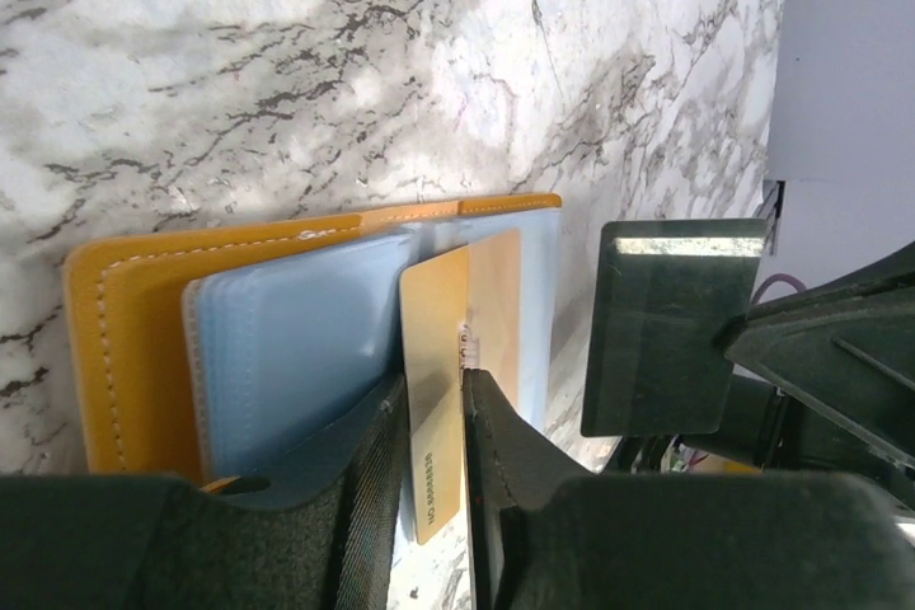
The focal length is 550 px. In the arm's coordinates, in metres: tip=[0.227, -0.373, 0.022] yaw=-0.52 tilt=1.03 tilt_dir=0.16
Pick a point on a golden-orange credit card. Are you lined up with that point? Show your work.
Golden-orange credit card: at (436, 305)
Going straight down, the gripper lands at: (434, 380)
Error right in the picture ~ -0.001 m
Error up in the picture ~ 0.021 m
Picture right, in the arm's axes = (cos(yaw), sin(yaw)) = (cos(-0.52), sin(-0.52)) = (0.868, -0.497)
Picture up, in the arm's axes = (-sin(yaw), cos(yaw)) = (0.497, 0.868)
Move = error right * picture right + error up * picture up = -0.001 * (0.868, -0.497) + 0.021 * (0.497, 0.868) = (0.010, 0.019) m
Goal = tip + move = (0.227, -0.373) + (0.010, 0.019) = (0.237, -0.354) m
Length of the move = sqrt(0.010**2 + 0.019**2) = 0.021 m
Lined up (within 0.02 m)? 0.021 >= 0.02, so no
